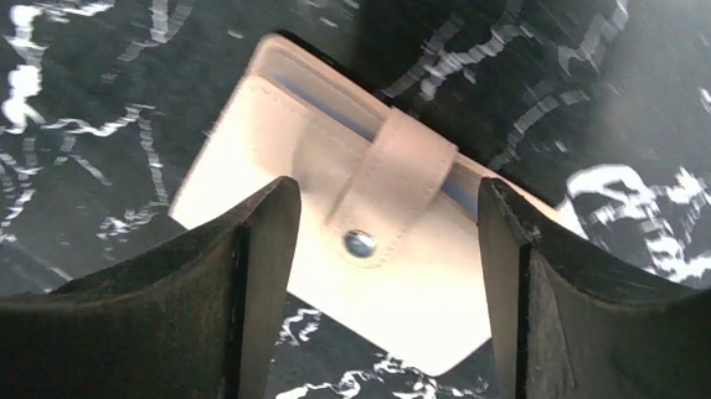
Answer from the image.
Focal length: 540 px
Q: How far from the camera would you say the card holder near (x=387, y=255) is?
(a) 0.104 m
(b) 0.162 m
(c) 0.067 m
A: (b)
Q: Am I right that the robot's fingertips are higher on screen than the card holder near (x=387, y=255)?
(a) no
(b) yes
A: (b)
